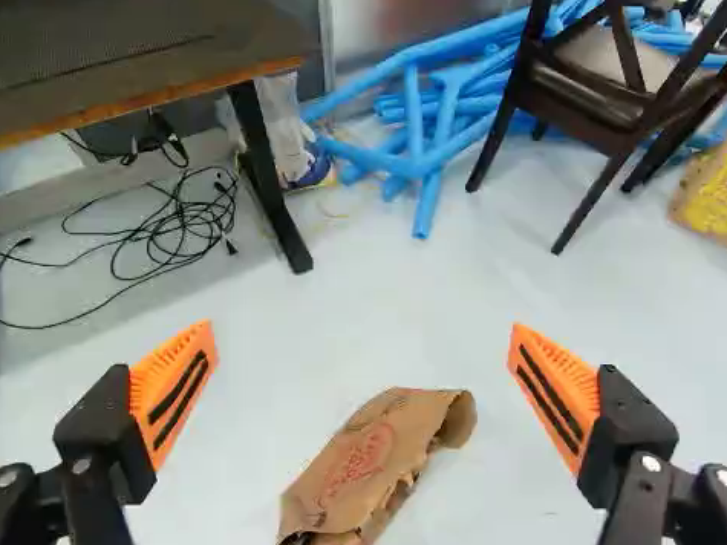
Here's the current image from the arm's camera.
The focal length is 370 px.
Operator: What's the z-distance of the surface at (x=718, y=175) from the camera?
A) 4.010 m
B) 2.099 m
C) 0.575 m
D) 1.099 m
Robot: D
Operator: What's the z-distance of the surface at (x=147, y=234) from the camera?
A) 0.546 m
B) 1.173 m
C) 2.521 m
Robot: B
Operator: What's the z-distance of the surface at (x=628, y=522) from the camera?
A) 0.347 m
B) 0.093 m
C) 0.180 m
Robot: B
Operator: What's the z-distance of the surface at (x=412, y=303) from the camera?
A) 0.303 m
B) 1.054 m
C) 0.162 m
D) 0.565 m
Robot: B
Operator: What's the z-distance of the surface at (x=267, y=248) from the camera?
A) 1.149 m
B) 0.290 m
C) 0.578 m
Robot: A
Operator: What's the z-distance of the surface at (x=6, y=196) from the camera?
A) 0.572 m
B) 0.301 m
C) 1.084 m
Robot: C
